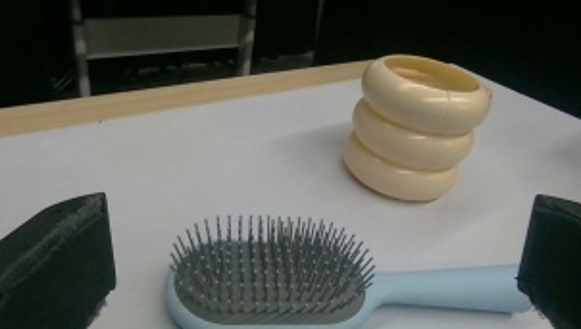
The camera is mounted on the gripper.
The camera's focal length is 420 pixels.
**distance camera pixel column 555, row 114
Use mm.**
605 mm

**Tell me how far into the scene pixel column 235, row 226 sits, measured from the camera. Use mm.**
299 mm

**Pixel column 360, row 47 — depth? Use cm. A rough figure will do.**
165 cm

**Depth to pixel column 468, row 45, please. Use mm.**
1009 mm

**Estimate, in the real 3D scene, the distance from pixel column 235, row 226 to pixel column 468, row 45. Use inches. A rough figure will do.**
36 in

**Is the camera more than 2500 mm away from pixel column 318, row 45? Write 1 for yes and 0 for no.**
0

